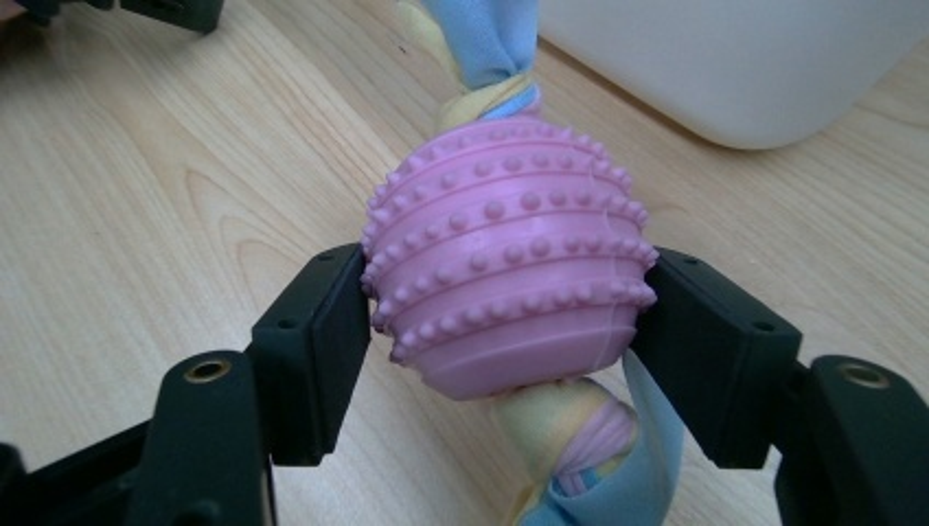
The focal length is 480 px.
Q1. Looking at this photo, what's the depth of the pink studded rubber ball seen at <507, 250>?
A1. Roughly 7 centimetres from the viewpoint.

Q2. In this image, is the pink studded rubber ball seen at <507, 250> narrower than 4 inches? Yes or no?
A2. Yes.

